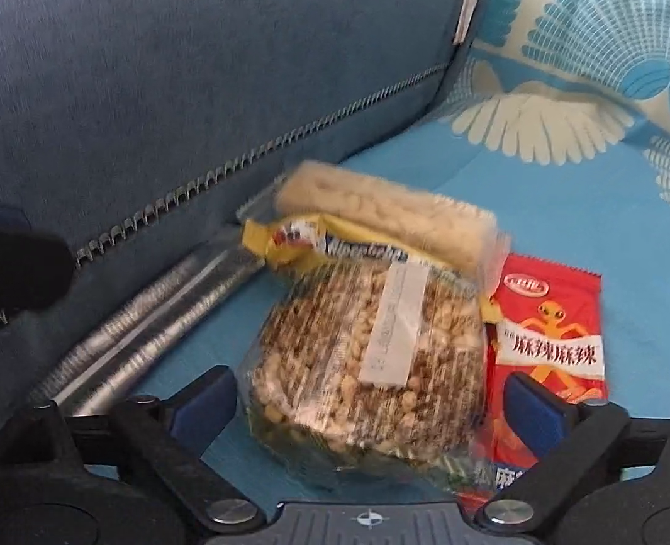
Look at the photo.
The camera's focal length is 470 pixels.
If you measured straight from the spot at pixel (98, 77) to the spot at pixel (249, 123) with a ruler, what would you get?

9 cm

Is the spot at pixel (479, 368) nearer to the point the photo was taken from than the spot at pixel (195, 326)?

yes

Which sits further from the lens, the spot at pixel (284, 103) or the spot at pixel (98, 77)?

the spot at pixel (284, 103)

